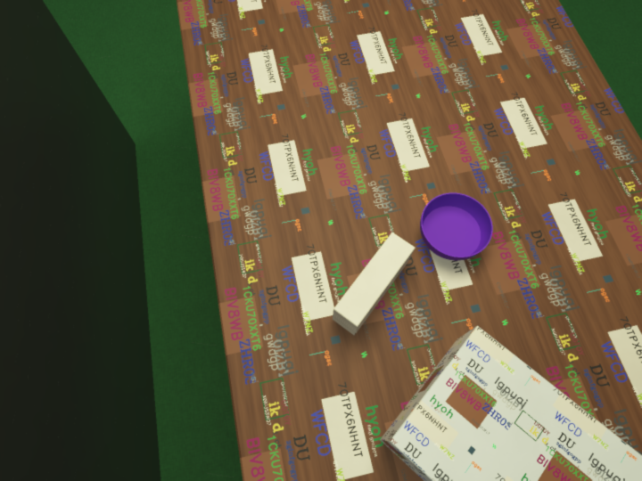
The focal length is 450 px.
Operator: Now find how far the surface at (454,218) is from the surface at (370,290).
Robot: roughly 15.1 cm
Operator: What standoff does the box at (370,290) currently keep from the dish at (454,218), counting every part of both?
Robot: roughly 2.3 cm
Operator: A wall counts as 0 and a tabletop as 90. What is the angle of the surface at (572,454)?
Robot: roughly 90 degrees
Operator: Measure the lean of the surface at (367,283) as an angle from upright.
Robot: roughly 90 degrees
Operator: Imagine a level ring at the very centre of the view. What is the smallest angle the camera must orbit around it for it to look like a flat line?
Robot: roughly 67 degrees
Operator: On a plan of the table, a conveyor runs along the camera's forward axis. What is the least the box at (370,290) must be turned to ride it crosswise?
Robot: roughly 53 degrees
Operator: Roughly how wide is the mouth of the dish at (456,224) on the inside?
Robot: roughly 7.7 cm
